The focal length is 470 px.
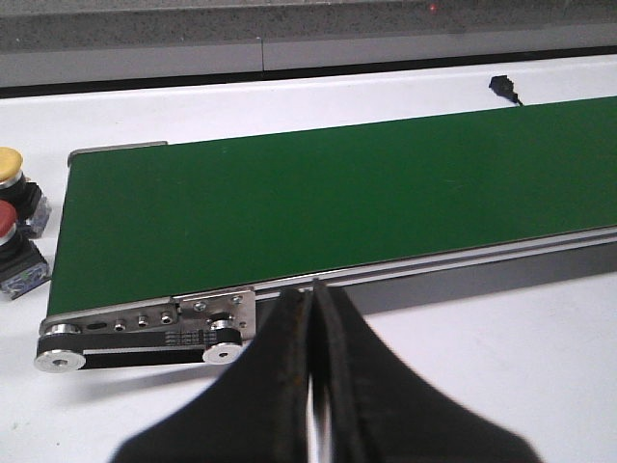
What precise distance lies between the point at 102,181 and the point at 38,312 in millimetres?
113

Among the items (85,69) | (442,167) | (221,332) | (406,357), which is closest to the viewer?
(221,332)

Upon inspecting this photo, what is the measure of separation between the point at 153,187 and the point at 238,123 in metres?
0.18

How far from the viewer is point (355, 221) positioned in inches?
13.92

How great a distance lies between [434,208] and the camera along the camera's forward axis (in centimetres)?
36.5

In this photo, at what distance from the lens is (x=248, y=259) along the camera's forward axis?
0.33 meters

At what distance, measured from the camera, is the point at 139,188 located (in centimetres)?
36.6

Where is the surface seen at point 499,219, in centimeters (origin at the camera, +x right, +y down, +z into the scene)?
(14.4, 0.7, 36.0)

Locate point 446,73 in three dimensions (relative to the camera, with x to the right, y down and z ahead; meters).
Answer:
(0.176, -0.175, 0.610)

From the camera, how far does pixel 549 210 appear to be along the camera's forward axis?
36.8 cm

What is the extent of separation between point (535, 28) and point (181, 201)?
50.9 cm

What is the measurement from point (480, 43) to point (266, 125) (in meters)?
0.31

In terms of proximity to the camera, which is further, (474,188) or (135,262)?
(474,188)

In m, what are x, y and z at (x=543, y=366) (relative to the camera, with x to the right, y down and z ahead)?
(0.175, 0.117, 0.357)

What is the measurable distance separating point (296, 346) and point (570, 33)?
68.9 cm

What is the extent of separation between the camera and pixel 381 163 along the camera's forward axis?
1.300 feet

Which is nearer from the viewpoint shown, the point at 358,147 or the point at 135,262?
the point at 135,262

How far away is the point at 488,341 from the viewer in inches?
14.53

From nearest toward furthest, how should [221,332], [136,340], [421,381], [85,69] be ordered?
1. [421,381]
2. [136,340]
3. [221,332]
4. [85,69]

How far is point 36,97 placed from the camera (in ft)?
1.77

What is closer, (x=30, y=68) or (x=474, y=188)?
(x=474, y=188)

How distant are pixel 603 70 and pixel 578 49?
46 millimetres

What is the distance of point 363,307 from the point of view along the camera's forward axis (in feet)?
1.23
